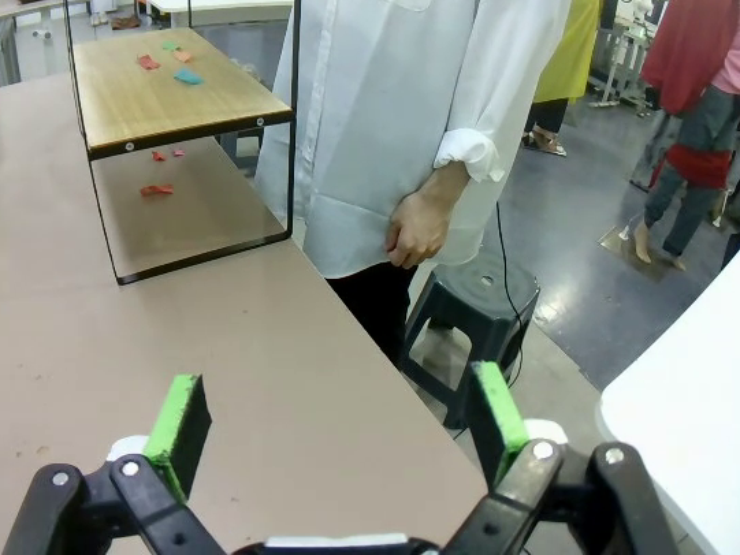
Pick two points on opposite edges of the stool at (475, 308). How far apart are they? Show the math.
Real span ≈ 45.0 cm
Edge pixels: (434, 396), (500, 257)
Span in the image = √((500 − 434)² + (396 − 257)²) = 154 px
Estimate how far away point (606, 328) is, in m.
1.705
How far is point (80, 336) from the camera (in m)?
0.439
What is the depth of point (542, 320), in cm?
173.0
